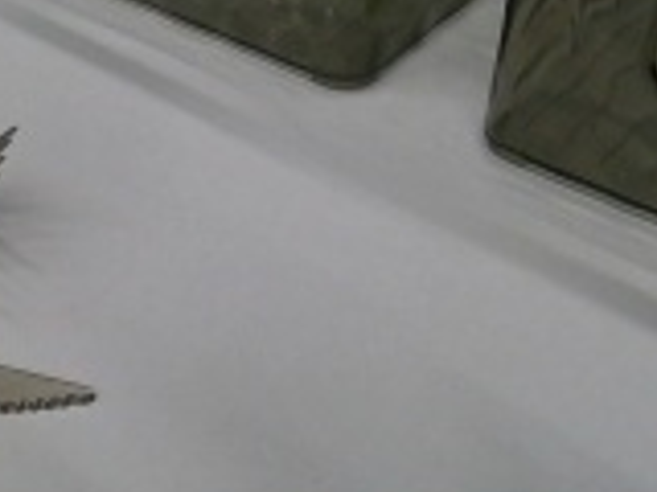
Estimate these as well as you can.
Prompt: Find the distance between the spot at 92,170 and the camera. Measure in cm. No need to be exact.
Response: Roughly 22 cm.

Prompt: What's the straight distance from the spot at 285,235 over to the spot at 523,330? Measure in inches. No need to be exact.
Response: They're about 2 in apart.

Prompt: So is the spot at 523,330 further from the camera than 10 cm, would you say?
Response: yes

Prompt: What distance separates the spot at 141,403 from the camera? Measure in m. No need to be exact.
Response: Looks like 0.17 m.

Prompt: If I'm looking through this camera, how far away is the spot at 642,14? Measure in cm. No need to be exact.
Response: I'd say 19 cm.

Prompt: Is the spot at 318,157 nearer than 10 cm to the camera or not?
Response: no

